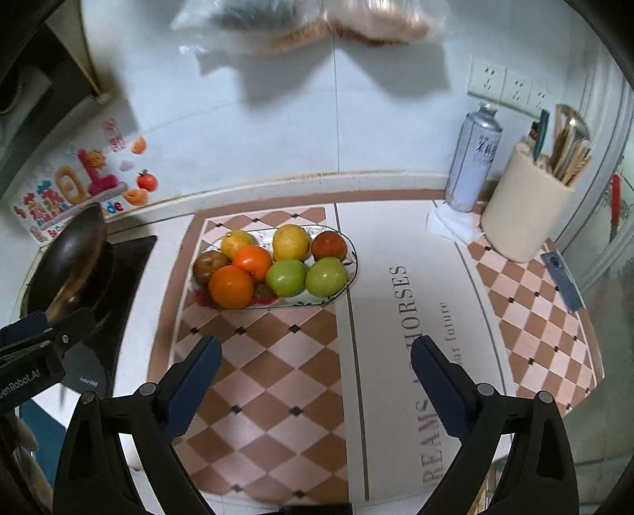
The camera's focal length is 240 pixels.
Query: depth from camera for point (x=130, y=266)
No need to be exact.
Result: 45 cm.
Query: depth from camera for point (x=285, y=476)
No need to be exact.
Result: 23 cm.
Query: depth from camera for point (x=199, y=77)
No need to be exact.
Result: 29 cm.
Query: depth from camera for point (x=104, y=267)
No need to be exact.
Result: 36 cm.
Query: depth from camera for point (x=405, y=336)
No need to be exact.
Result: 33 cm.
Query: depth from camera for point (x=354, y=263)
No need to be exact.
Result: 38 cm.
